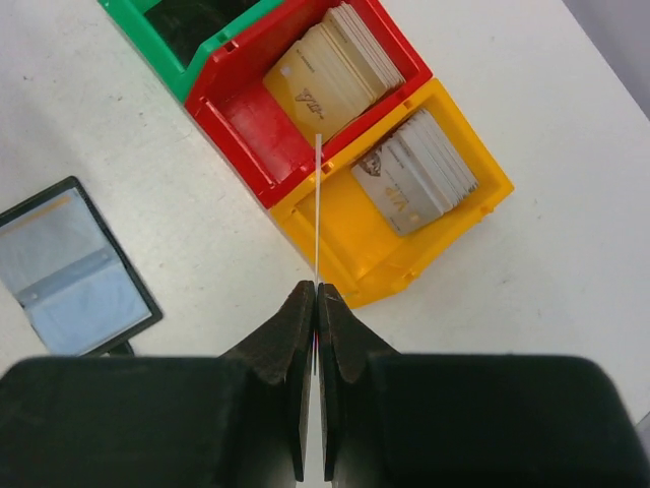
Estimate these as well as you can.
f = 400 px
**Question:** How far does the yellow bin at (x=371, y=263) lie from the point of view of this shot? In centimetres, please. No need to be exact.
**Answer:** approx. 40 cm

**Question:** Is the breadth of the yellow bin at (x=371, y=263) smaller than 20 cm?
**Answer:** yes

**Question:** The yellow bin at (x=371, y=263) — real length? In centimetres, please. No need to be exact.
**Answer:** approx. 17 cm

